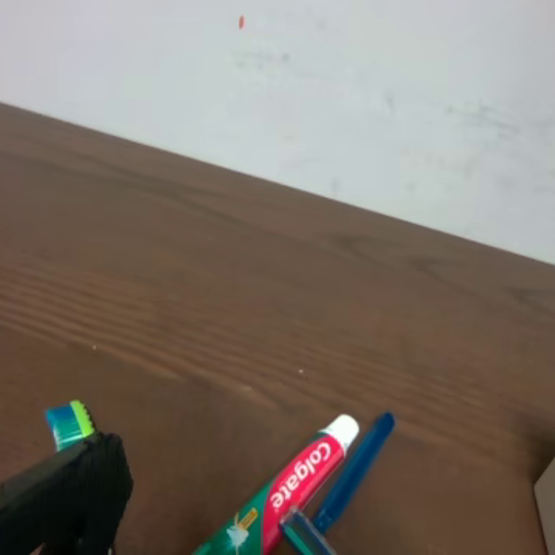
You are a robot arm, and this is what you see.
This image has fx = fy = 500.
[request] Determine whether the red-and-green toothpaste tube at (x=316, y=460) is within 10 cm of the end-effector fingertips.
1: No 2: Yes
[reply] 1: No
